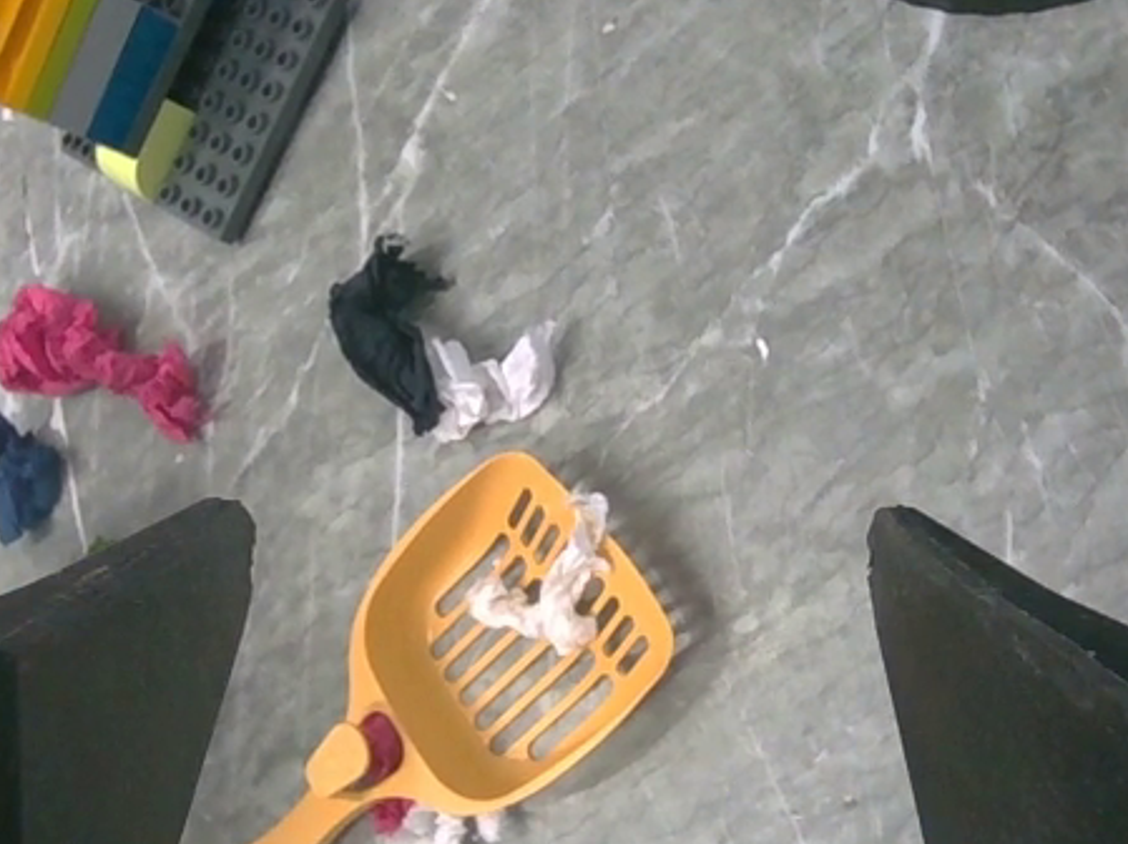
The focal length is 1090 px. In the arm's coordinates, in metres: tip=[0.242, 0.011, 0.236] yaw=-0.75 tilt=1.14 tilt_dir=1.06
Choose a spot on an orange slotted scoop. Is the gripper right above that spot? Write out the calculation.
Orange slotted scoop: at (498, 704)
Spot straight below the gripper: (909, 580)
Offset right in the image ≈ -0.152 m
Offset up in the image ≈ -0.043 m
Image right, in the arm's axes = (cos(yaw), sin(yaw)) = (cos(-0.75), sin(-0.75)) = (0.732, -0.682)
Image up, in the arm's axes = (-sin(yaw), cos(yaw)) = (0.682, 0.732)
Move = offset right · image right + offset up · image up = -0.152 · (0.732, -0.682) + (-0.043) · (0.682, 0.732) = (-0.141, 0.072) m
Goal = tip + move = (0.242, 0.011) + (-0.141, 0.072) = (0.101, 0.083) m
Distance to move = √((-0.141)² + 0.072²) = 0.158 m
Lined up (within 0.02 m)? 0.158 ≥ 0.02, so no
